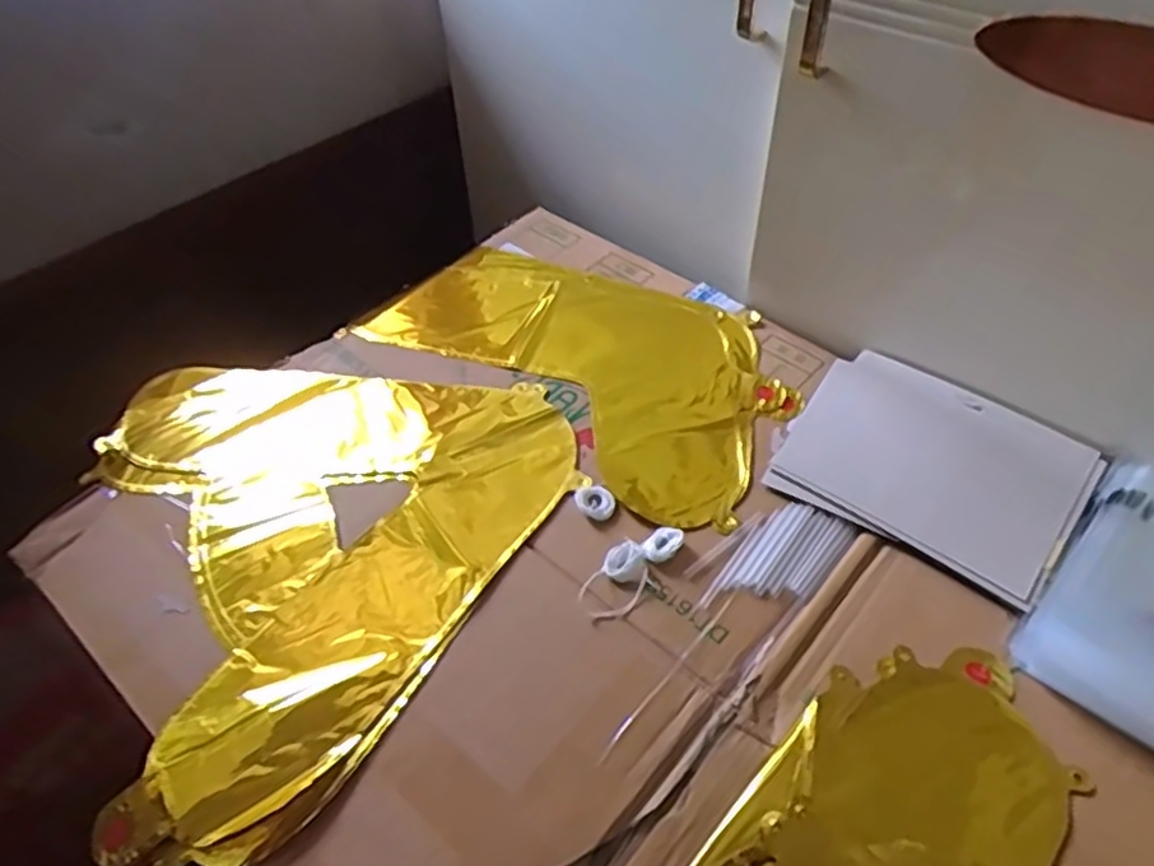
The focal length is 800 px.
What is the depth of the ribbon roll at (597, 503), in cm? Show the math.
Endpoints: (574, 501), (616, 501)
Real size ≈ 3.1 cm
Size in the image = 616 − 574 = 42 px
Depth = focal length × real size ÷ size in the image = 800 × 3.1 ÷ 42 = 59.0 cm
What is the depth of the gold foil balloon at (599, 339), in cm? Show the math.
Endpoints: (391, 303), (736, 525)
Real size ≈ 36.3 cm
Size in the image = √((736 − 391)² + (525 − 303)²) = 410 px
Depth = focal length × real size ÷ size in the image = 800 × 36.3 ÷ 410 = 70.8 cm
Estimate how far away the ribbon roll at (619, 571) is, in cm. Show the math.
Endpoints: (643, 551), (590, 619)
Real size ≈ 5.9 cm
Size in the image = √((643 − 590)² + (619 − 551)²) = 86 px
Depth = focal length × real size ÷ size in the image = 800 × 5.9 ÷ 86 = 54.9 cm
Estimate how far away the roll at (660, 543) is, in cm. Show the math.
Endpoints: (647, 560), (679, 529)
Real size ≈ 3.2 cm
Size in the image = √((679 − 647)² + (560 − 529)²) = 45 px
Depth = focal length × real size ÷ size in the image = 800 × 3.2 ÷ 45 = 56.9 cm
